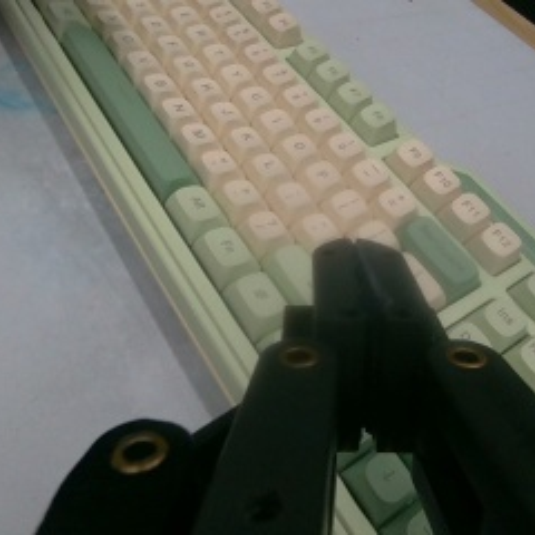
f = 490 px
approx. length of the green key near (426, 241): 36mm
the green key near (426, 241) to the green space bar near (161, 163) straight line: 113mm
the keyboard near (257, 161) observed depth: 209mm
